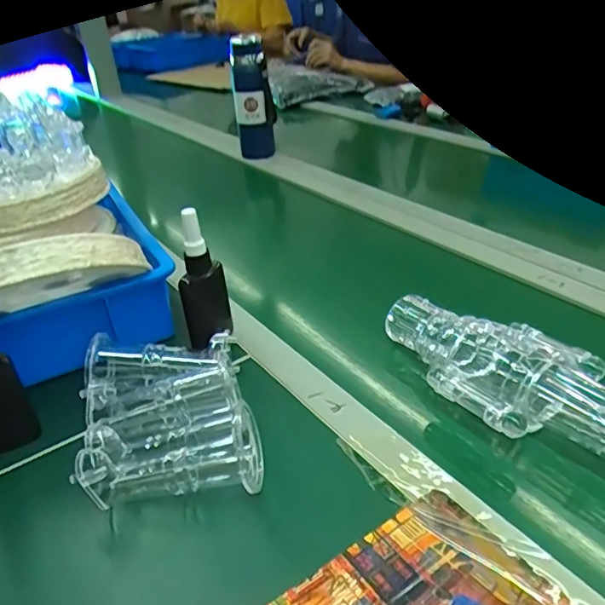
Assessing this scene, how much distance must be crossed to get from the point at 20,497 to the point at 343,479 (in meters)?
0.27

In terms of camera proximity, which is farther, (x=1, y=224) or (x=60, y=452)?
(x=1, y=224)

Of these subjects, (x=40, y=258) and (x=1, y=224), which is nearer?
(x=40, y=258)

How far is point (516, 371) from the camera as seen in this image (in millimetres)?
459

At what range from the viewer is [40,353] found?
55.7 cm

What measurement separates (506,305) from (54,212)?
2.596 ft

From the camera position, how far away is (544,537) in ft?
1.54

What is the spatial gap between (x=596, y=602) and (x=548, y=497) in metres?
0.12

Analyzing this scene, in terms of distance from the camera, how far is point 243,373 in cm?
56.2

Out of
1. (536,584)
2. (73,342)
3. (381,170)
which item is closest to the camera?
(536,584)

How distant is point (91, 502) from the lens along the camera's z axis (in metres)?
0.44

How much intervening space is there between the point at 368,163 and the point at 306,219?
3.214 ft

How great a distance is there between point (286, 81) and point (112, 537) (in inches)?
56.05

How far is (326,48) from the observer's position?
1.82m

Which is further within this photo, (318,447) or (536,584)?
(318,447)

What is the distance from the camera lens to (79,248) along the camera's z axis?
490 mm

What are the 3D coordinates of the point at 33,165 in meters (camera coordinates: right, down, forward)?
(-0.299, -0.152, 0.619)

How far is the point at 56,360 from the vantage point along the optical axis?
22.47 inches

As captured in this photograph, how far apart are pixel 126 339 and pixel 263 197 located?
0.69 metres

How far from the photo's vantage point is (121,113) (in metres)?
2.06

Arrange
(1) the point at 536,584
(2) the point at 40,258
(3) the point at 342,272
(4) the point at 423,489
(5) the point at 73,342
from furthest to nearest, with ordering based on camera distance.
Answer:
(3) the point at 342,272 → (5) the point at 73,342 → (2) the point at 40,258 → (4) the point at 423,489 → (1) the point at 536,584

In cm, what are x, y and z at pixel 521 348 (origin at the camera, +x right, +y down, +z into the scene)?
(18.6, 3.9, 47.3)

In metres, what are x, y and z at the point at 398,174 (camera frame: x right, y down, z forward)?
(0.314, -0.420, 1.825)
